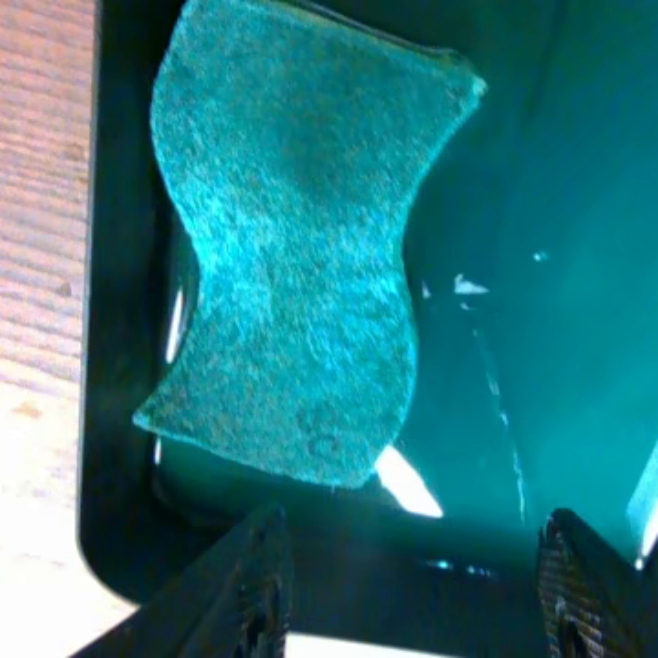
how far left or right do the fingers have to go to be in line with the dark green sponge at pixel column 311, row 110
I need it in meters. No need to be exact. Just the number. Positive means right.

-0.02

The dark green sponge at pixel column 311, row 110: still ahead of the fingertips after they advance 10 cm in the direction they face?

No

